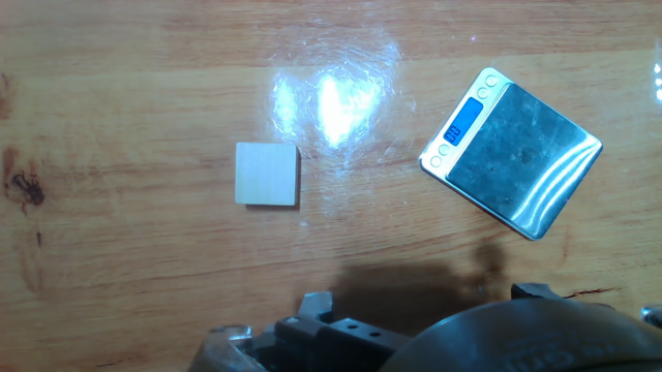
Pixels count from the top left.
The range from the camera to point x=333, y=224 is 42.7 cm.
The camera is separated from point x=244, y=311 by 42.8 cm.
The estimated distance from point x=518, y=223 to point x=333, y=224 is 16.3 cm.
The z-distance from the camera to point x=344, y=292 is 42.8 cm.
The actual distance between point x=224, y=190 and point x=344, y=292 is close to 14.4 cm.
